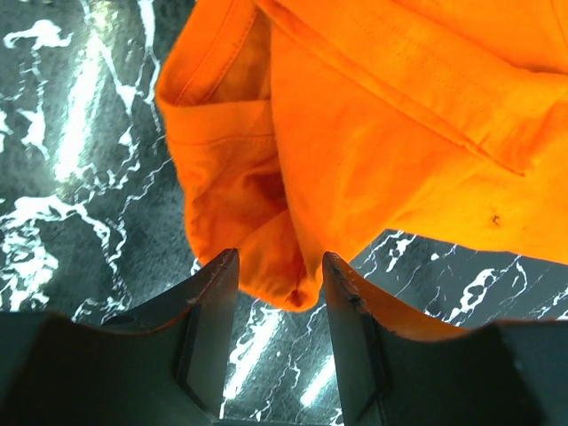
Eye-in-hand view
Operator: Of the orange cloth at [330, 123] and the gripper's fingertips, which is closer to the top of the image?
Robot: The orange cloth at [330, 123] is closer to the top edge than the gripper's fingertips.
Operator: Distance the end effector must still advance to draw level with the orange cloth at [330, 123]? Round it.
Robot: It's 5 cm.
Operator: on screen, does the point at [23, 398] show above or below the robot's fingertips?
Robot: In the image, the point at [23, 398] is below the robot's fingertips.
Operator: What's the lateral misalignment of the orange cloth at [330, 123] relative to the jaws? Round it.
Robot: Around 2 cm to the right.
